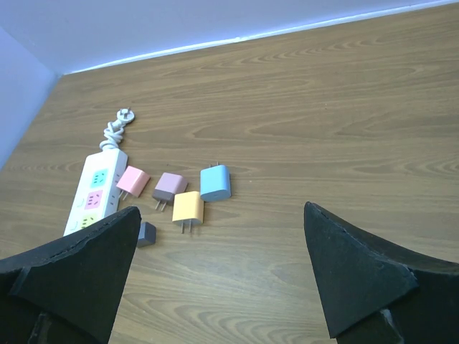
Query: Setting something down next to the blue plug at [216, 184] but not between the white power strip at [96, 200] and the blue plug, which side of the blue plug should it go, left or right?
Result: right
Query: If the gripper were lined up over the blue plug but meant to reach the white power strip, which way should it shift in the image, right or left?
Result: left
